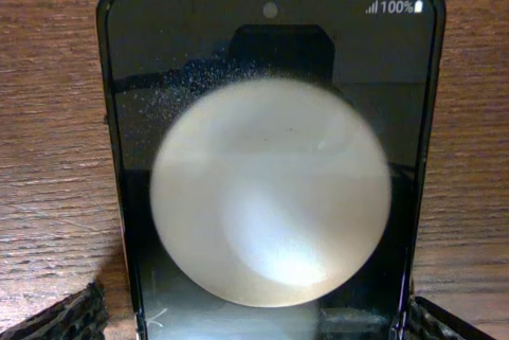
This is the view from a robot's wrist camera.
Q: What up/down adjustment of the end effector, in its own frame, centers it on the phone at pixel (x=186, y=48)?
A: Move 6.7 centimetres up.
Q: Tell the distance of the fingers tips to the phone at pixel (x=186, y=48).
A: Looks like 7.0 centimetres.
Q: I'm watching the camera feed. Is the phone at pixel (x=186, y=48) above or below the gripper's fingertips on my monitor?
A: The phone at pixel (x=186, y=48) appears above the gripper's fingertips in the shot.
